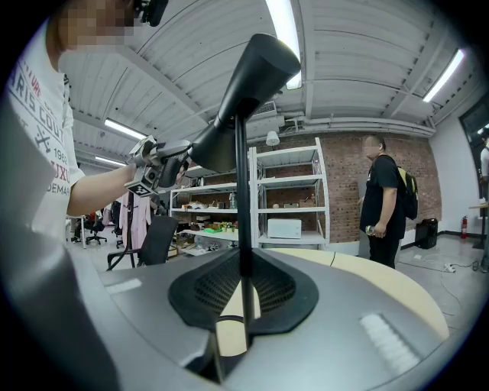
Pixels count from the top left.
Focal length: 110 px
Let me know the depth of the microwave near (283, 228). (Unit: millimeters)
1414 mm
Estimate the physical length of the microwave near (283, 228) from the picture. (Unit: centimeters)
43.3 cm
